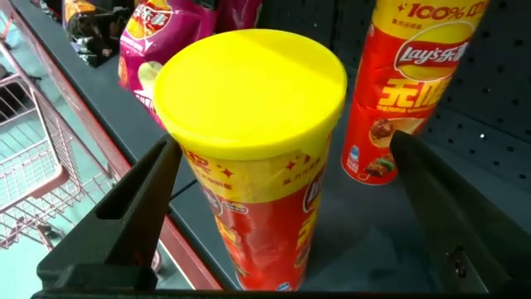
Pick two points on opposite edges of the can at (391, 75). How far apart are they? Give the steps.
Actual span ≈ 7.0 cm
Endpoints: (361, 61), (439, 98)
Span in the image = sqrt((439 - 361)^2 + (98 - 61)^2) = 86 px
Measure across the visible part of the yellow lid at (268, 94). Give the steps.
Actual span ≈ 6.4 cm
Endpoints: (154, 94), (344, 94)
Span in the image = 344 - 154 = 190 px
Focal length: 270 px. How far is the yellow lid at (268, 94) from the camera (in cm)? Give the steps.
Depth = focal length * actual span / span in the image = 270 * 6.4 / 190 = 9.1 cm
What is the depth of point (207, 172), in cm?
9.7
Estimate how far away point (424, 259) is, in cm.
25.1
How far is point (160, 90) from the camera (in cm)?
9.5
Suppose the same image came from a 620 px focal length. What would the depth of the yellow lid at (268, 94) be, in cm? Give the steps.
Depth = focal length * actual span / span in the image = 620 * 6.4 / 190 = 20.9 cm
